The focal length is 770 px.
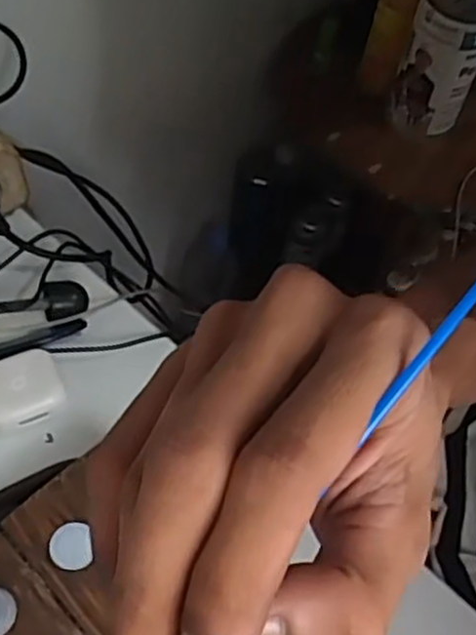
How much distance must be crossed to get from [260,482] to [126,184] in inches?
39.64

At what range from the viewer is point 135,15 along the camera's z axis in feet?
3.153

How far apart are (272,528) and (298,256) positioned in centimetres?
107.8

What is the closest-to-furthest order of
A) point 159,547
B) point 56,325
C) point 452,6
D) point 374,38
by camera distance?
point 159,547 < point 56,325 < point 452,6 < point 374,38

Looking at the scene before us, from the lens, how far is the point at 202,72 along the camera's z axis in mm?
1026

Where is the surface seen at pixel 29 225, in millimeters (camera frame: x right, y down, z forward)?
(-164, -72, 612)

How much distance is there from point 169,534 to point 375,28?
882 mm

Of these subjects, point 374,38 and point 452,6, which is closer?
point 452,6

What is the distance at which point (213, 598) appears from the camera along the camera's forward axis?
0.506 ft

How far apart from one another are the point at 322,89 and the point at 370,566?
3.027 feet

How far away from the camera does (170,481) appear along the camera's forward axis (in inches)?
6.29

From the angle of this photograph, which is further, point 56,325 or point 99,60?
point 99,60

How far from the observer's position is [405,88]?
2.994 feet

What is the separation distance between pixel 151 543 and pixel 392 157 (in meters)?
0.824

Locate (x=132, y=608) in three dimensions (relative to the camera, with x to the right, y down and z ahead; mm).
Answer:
(-23, 62, 161)

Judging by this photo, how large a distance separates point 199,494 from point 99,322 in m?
0.420

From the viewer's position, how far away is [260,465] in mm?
155

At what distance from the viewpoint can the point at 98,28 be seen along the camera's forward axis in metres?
0.953

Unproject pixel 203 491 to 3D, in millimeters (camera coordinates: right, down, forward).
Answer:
(-7, 36, 158)

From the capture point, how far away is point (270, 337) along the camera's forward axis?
17.9 cm

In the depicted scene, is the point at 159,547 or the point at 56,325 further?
the point at 56,325

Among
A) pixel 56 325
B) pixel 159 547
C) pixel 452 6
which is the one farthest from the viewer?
pixel 452 6

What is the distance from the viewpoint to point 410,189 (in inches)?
35.23
